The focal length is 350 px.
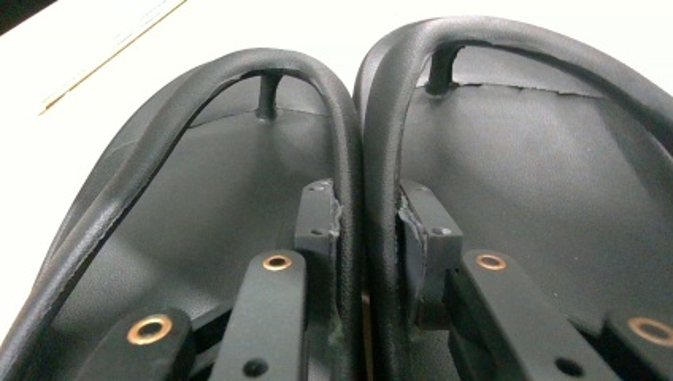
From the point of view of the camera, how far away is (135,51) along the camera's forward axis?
291 mm

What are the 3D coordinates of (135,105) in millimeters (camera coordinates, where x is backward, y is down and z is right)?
(-246, -61, -143)

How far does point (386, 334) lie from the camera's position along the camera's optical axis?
78 mm

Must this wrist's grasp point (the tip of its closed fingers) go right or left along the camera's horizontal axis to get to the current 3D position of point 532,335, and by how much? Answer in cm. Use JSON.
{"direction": "right", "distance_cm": 2.1}

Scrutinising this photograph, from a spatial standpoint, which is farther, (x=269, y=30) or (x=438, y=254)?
(x=269, y=30)

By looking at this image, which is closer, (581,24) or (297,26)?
(581,24)

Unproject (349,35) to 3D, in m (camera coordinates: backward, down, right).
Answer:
(-0.253, -0.113, 0.010)

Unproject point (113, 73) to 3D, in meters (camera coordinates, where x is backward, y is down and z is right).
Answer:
(-0.277, -0.094, -0.180)

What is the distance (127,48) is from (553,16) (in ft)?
1.089

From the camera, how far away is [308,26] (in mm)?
270

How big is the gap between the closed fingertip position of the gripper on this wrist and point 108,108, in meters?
0.230

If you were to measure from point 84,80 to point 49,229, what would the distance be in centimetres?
14.7

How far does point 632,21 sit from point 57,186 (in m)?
0.366

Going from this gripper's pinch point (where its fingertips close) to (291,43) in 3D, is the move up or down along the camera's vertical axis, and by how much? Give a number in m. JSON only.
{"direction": "up", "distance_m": 0.117}

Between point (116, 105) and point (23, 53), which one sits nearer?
point (116, 105)

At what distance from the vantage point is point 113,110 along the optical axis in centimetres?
24.7

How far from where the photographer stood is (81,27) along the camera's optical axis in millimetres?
337

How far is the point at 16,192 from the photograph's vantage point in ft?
0.703

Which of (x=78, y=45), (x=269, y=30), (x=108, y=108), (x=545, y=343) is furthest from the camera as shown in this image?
(x=78, y=45)

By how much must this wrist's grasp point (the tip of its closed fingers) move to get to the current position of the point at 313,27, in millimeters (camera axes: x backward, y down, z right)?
(-155, -133, -26)

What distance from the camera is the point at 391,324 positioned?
7.8cm

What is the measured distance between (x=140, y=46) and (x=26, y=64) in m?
0.114

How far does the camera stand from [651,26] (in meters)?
0.203

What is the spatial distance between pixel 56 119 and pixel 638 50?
0.383m

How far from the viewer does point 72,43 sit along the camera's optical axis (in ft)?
1.050

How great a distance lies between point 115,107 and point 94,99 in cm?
2.6

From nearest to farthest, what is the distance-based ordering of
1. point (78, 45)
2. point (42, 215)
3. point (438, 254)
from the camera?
point (438, 254) < point (42, 215) < point (78, 45)
